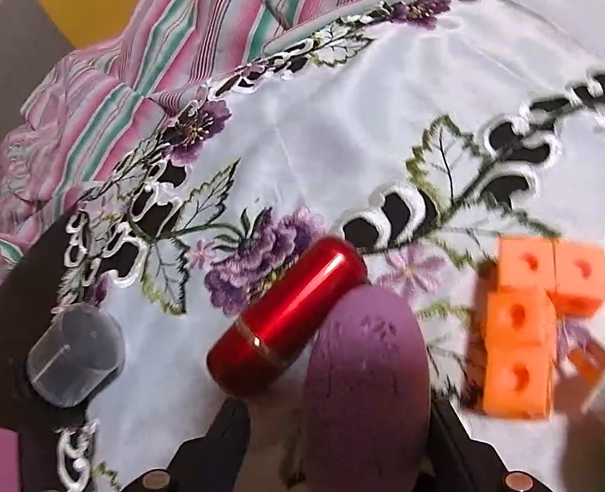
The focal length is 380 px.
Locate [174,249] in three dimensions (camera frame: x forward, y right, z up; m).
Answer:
(0.211, -0.073, -0.001)

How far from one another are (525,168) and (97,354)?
0.23 m

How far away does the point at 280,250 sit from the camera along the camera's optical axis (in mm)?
178

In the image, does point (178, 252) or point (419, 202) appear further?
point (178, 252)

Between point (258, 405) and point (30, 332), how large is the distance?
0.846 feet

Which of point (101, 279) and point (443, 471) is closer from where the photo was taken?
point (443, 471)

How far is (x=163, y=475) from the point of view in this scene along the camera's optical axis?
0.223ft

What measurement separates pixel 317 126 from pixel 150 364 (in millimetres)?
161

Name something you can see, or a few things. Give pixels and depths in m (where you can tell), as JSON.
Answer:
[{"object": "white floral cloth", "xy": [520, 59], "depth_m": 0.186}, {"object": "red metal cylinder", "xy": [286, 317], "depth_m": 0.133}, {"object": "clear-capped black jar", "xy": [76, 359]}]

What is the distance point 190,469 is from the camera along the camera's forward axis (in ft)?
0.24

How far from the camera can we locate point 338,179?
0.619 feet

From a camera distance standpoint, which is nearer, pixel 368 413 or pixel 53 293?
pixel 368 413

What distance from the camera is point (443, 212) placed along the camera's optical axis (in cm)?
15.5

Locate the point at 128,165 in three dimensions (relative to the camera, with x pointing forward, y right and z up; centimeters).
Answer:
(30.3, -15.2, 7.5)

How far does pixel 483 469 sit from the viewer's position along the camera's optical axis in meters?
0.07

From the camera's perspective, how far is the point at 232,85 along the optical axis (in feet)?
0.93

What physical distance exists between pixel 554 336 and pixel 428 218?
74 millimetres

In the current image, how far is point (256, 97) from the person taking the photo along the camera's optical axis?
0.863ft
